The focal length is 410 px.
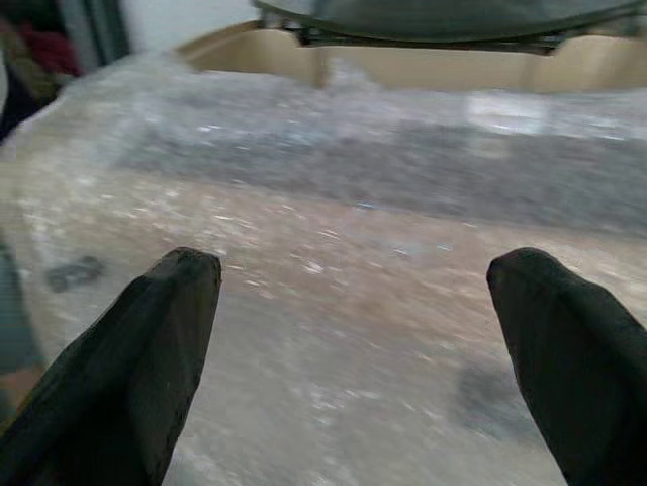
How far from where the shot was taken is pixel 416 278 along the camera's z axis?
0.159 metres

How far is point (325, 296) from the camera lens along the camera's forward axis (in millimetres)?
175

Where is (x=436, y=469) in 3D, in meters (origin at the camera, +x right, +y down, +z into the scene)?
(0.054, 0.109, 0.188)

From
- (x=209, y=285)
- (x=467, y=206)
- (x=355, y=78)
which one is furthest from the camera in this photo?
(x=355, y=78)

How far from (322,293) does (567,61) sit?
40.5 centimetres

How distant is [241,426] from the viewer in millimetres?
220

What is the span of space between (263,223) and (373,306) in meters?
0.059

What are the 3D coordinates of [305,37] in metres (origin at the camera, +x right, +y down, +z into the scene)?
(-0.019, -0.238, 0.483)

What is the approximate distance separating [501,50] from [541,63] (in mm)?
43

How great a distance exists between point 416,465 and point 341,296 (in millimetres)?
94

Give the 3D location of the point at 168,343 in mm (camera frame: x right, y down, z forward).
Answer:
(-26, 18, 69)

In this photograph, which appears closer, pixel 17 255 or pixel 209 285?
pixel 209 285

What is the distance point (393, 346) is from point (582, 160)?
0.357 ft

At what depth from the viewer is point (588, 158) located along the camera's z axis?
16.3cm

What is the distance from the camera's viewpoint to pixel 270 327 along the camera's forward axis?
191 mm

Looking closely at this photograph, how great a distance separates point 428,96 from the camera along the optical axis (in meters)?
0.202

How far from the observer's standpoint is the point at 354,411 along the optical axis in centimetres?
19.3

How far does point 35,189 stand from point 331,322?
176 mm

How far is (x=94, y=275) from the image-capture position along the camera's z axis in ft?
0.735

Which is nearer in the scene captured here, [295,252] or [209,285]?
[209,285]

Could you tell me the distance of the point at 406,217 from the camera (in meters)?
0.158

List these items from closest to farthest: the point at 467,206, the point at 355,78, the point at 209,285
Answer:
the point at 209,285 → the point at 467,206 → the point at 355,78
